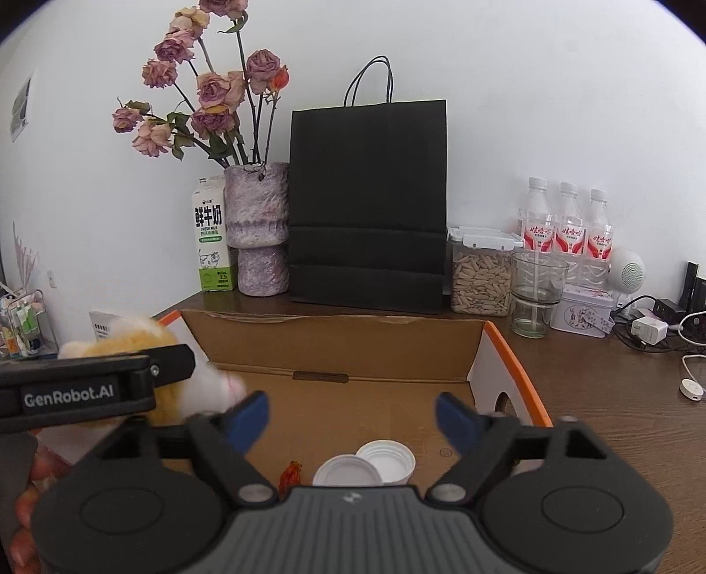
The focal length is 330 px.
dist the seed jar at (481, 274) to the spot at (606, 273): 26 cm
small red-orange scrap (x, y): (291, 475)
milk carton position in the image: (212, 247)
